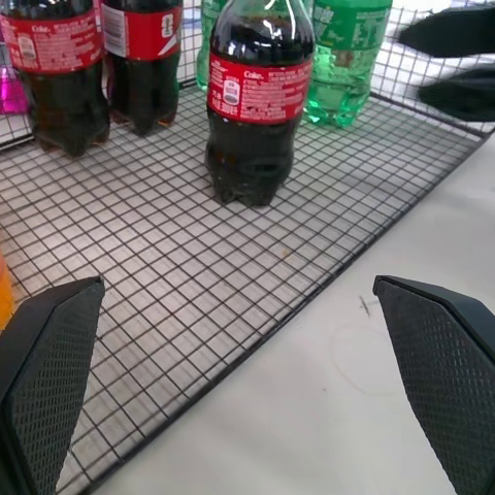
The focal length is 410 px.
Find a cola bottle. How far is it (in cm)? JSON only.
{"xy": [261, 41], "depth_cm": 21.1}
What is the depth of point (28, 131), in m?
0.336
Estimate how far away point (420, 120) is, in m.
0.394
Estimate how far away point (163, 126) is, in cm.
36.4
